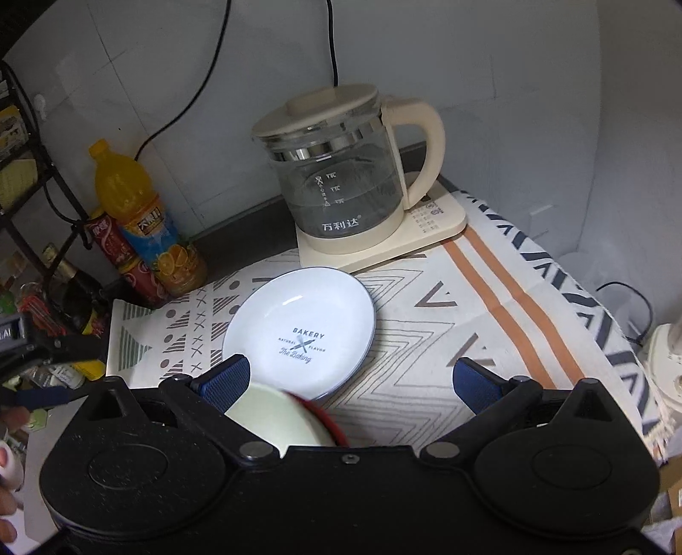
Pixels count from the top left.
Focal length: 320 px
Assess if the point at (579, 179) is at a larger distance from the camera than the point at (468, 170). Write 1 for yes and 0 for no.
1
What distance is the point at (189, 187) from the camera at?
450 millimetres
Distance of the point at (351, 92) relative to the point at (252, 25)?
200 millimetres
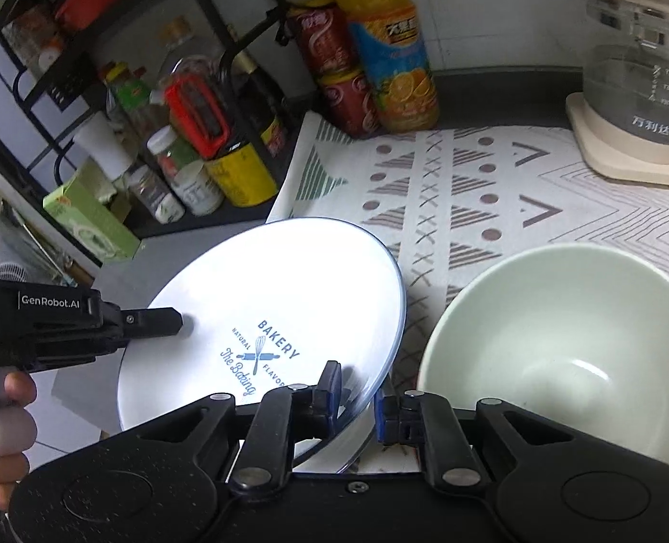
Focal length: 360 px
Assess if the point at (175, 198) is at a larger distance from the camera than the point at (600, 392). Write 1 for yes and 0 for no.
1
What distance is the point at (260, 97) from the camera at?
348 millimetres
Distance of the point at (127, 219) relative to the point at (260, 97)?
352 millimetres
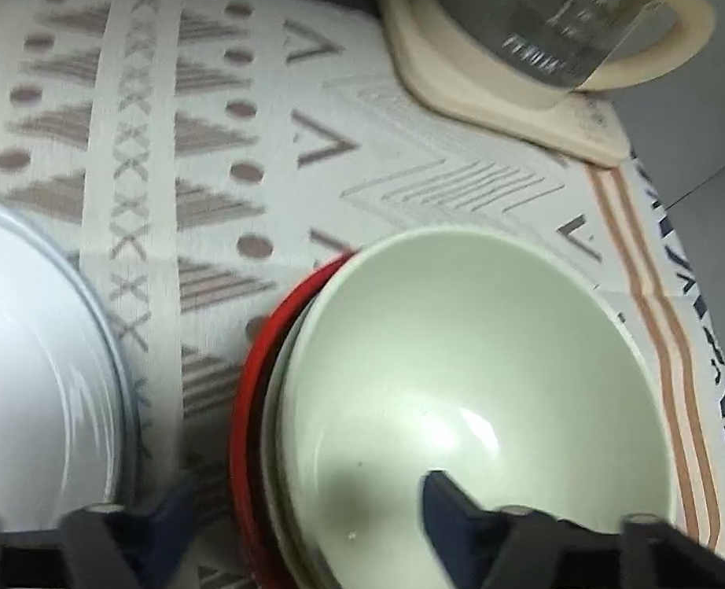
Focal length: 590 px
Assess if the point at (649, 9) is at a larger distance from the camera than the point at (435, 227). Write 1 for yes and 0 for no.
1
What distance is the point at (654, 548) from the camera at?
84 millimetres
Distance of the point at (189, 588) relative to the point at (343, 465)?
79 millimetres
